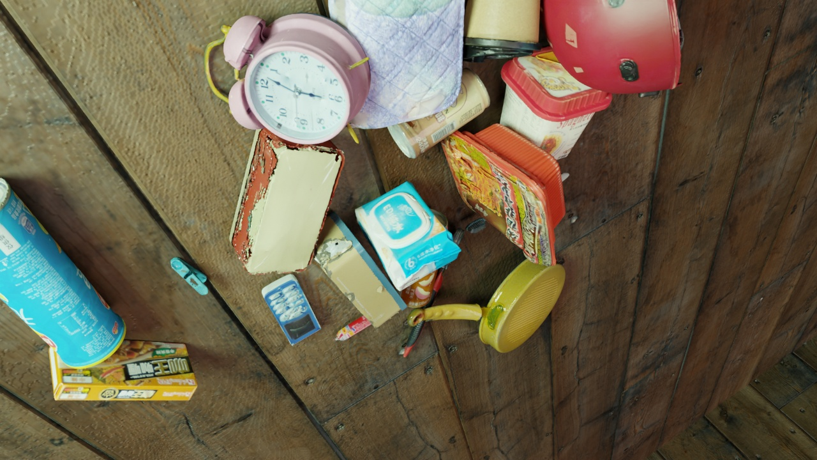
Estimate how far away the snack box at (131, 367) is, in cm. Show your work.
Endpoints: (50, 369), (192, 369)
Physical span ≈ 16.7 cm
Span in the image = 192 - 50 = 142 px
Focal length ≈ 590 px
Depth = focal length · physical span / span in the image = 590 · 16.7 / 142 = 69.4 cm
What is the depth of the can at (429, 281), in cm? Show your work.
Endpoints: (445, 216), (410, 308)
Physical span ≈ 14.2 cm
Span in the image = √((445 - 410)² + (308 - 216)²) = 98 px
Depth = focal length · physical span / span in the image = 590 · 14.2 / 98 = 85.5 cm
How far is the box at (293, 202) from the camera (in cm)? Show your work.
Endpoints: (300, 144), (268, 273)
Physical span ≈ 15.0 cm
Span in the image = √((300 - 268)² + (273 - 144)²) = 133 px
Depth = focal length · physical span / span in the image = 590 · 15.0 / 133 = 66.5 cm
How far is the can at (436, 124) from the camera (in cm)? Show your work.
Endpoints: (398, 147), (483, 83)
Physical span ≈ 12.7 cm
Span in the image = √((483 - 398)² + (147 - 83)²) = 106 px
Depth = focal length · physical span / span in the image = 590 · 12.7 / 106 = 70.7 cm
